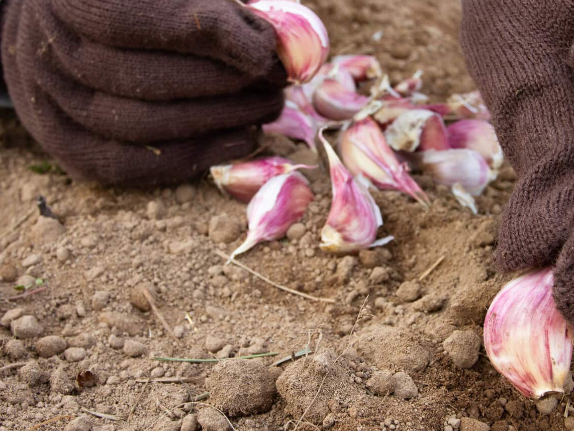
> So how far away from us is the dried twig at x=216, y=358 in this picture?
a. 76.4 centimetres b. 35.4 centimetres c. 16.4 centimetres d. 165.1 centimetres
b.
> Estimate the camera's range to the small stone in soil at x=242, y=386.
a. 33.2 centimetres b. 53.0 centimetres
a.
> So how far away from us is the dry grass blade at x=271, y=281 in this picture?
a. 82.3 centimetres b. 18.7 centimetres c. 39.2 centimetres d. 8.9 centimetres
c.
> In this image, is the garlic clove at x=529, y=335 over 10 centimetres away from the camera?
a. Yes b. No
a.
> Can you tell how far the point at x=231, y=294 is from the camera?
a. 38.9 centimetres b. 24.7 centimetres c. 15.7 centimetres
a.
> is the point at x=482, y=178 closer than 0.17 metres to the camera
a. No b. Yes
a.
